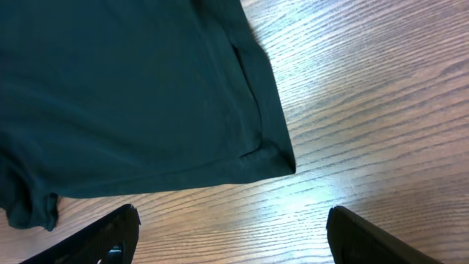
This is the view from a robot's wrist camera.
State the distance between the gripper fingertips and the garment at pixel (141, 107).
About 0.237 meters
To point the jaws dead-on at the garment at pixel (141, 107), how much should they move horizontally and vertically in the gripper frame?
0.114 meters to the left, 0.024 meters down
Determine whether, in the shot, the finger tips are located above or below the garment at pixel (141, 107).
Below
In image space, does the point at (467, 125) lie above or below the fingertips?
Above
